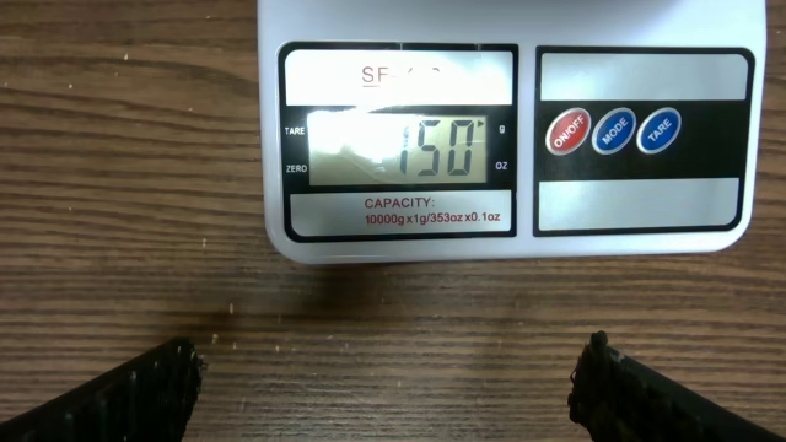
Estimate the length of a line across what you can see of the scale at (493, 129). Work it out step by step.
Physical size ~ 15.0 cm
Edges: (262, 131), (758, 131)
Size in pixels = 758 - 262 = 496 px
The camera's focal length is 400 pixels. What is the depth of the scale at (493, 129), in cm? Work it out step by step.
Distance from the camera = focal length * physical size / size in pixels = 400 * 15.0 / 496 = 12.1 cm
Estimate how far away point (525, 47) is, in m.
0.12
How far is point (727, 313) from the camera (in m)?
0.14
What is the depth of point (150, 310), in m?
0.13
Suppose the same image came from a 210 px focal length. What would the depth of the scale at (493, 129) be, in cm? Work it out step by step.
Distance from the camera = focal length * physical size / size in pixels = 210 * 15.0 / 496 = 6.4 cm
